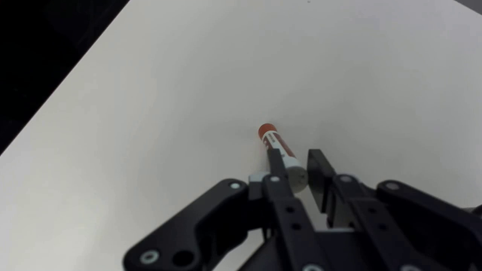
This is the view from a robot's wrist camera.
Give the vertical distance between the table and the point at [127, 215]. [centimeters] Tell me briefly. Measured up from the table, the point at [127, 215] is at 0.0 cm.
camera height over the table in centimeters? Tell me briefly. The camera is 26.4 cm above the table.
